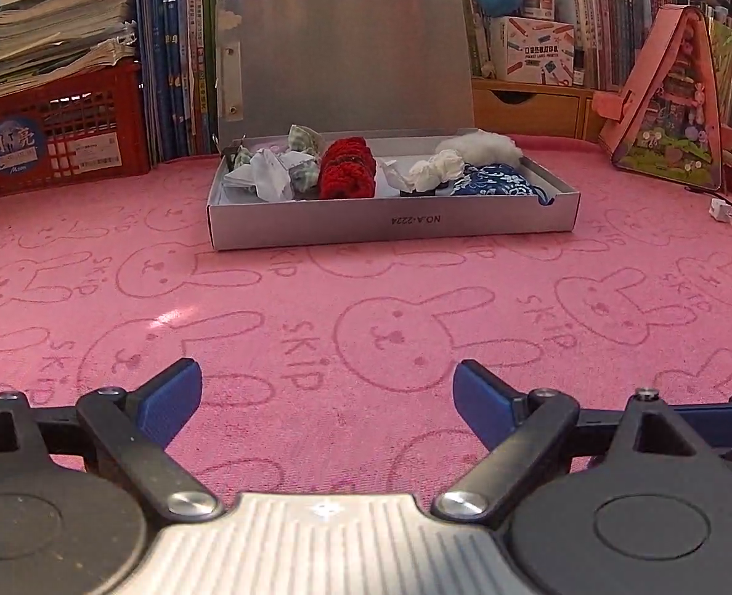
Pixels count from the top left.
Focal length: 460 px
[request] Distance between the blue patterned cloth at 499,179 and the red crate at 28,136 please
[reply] 549 mm.
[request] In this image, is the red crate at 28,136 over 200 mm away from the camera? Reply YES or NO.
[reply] YES.
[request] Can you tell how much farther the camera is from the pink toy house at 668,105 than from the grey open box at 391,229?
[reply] 148 mm.
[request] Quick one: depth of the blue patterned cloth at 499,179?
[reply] 370 mm.
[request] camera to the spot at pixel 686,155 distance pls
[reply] 501 mm.
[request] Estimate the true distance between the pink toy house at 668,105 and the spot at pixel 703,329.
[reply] 402 mm.
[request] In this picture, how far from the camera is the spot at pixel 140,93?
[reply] 465 mm.
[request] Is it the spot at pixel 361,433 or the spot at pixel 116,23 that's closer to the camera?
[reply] The spot at pixel 361,433.
